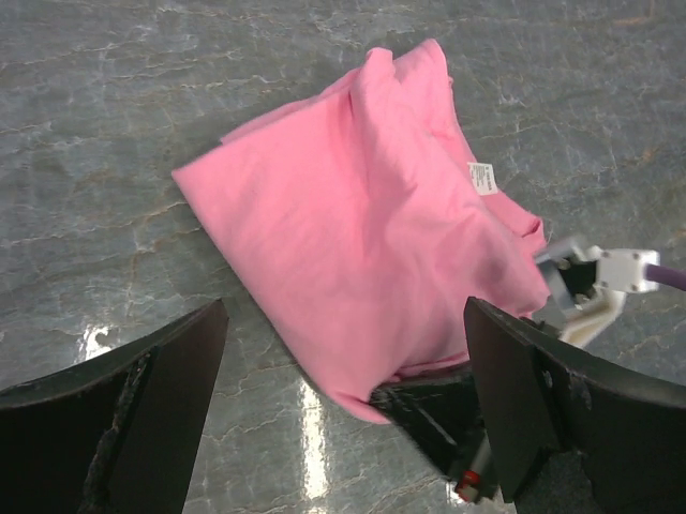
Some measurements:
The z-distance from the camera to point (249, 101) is 0.319 m.
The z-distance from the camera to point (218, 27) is 0.319 m.
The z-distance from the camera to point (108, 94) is 0.283 m.
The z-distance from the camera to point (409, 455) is 0.322 m.
